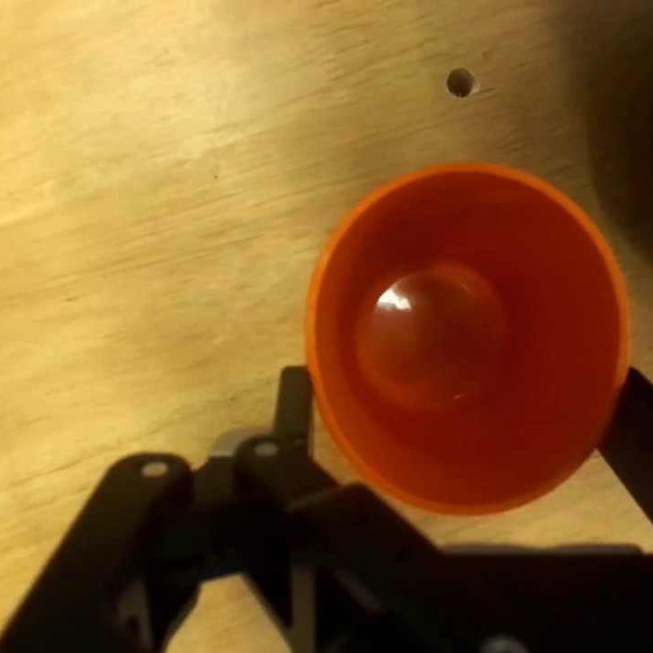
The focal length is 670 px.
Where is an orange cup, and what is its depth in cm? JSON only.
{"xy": [467, 336], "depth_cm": 22.4}
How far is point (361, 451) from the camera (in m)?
0.16
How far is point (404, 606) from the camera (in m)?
0.07
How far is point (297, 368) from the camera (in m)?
0.16
